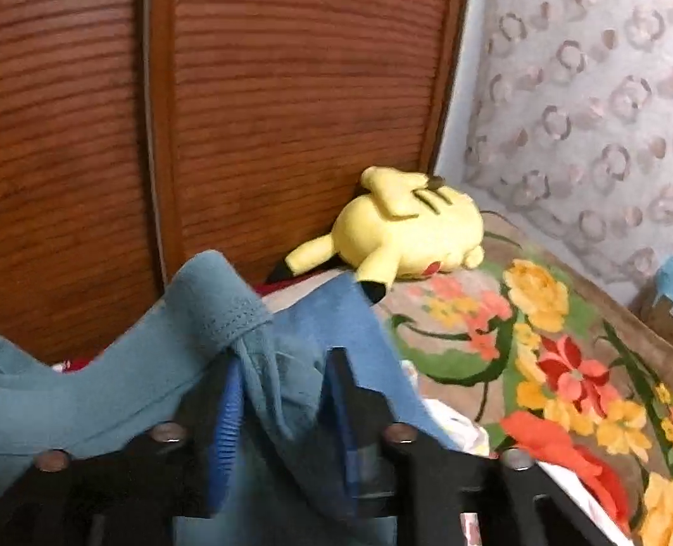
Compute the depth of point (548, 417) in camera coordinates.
About 0.593 m.

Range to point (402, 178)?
About 0.784 m.

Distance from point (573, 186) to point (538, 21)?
About 0.627 m.

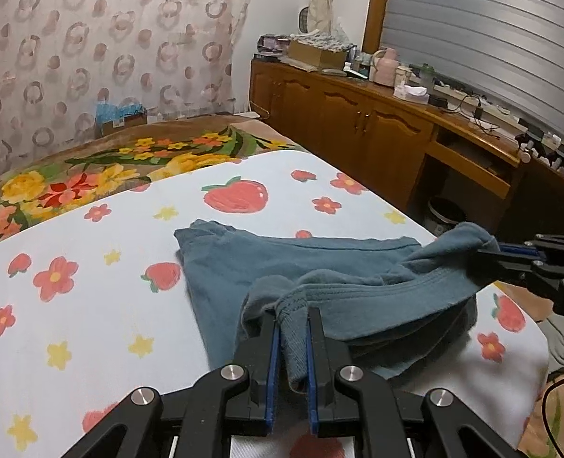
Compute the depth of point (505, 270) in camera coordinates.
About 0.154 m.

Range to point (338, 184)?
About 0.382 m.

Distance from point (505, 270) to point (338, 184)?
About 0.255 m.

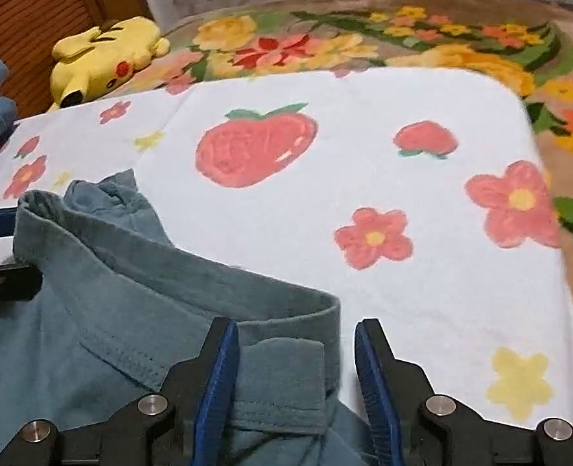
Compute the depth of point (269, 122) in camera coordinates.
About 0.231 m.

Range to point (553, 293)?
About 0.123 m.

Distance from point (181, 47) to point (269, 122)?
About 0.894 m.

